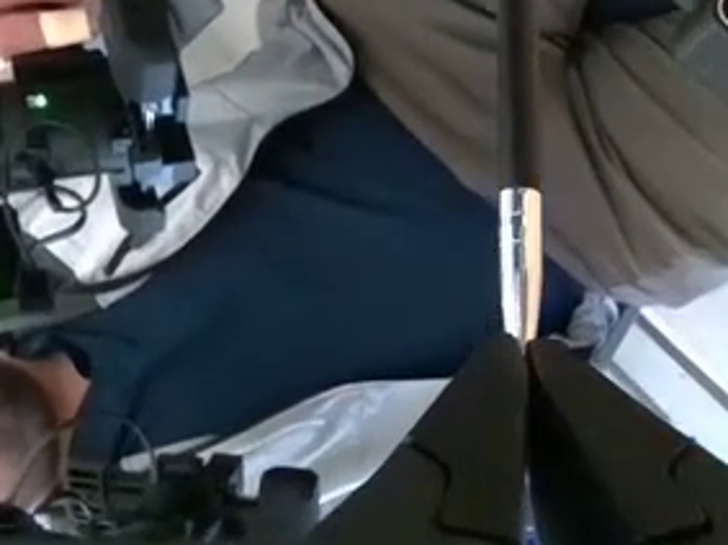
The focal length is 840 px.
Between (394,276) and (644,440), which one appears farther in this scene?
(394,276)

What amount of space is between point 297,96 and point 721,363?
155.8 cm

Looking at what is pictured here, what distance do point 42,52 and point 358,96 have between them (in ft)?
1.097

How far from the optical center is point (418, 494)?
0.066m

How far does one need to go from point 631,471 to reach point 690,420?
2377 mm

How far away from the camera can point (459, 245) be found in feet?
2.502

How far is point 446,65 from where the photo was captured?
66.8 centimetres

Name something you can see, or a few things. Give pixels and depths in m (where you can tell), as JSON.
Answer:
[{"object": "thin dark-handled brush", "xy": [518, 47]}, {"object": "person", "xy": [289, 278], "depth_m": 0.760}]

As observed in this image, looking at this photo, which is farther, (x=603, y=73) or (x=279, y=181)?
(x=279, y=181)

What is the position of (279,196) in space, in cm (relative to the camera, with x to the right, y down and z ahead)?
(-7.4, -6.9, 76.0)

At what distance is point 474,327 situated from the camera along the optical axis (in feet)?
2.589

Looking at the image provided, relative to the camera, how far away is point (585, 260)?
29.48 inches

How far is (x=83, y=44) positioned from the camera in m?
0.459

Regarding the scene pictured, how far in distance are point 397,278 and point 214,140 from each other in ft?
0.683

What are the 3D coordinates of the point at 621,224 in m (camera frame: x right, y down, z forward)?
(0.223, -0.041, 0.703)

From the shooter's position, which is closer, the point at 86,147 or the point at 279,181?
the point at 86,147

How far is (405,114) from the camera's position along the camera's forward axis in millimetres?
716

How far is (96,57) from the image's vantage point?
0.454 meters
